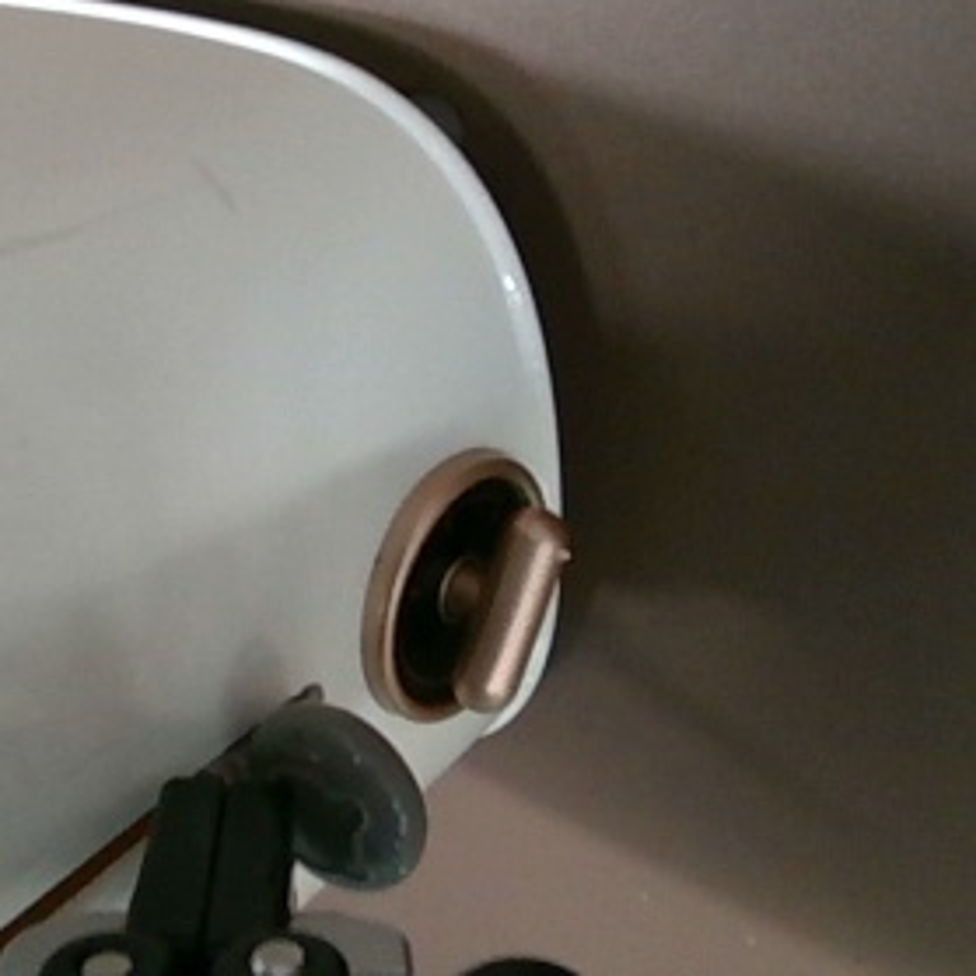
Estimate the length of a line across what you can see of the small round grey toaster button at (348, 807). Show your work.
Actual size ≈ 2.4 cm
Edge pixels: (268, 718), (408, 875)
Apparent size = √((408 − 268)² + (875 − 718)²) = 210 px
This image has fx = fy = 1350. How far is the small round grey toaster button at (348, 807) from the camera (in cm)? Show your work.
Depth = focal length × actual size ÷ apparent size = 1350 × 2.4 ÷ 210 = 15.4 cm
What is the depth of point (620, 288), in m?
0.21
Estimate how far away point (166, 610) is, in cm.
15.3
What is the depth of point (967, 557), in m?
0.18
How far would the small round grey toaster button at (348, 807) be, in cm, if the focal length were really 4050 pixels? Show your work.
Depth = focal length × actual size ÷ apparent size = 4050 × 2.4 ÷ 210 = 46.3 cm
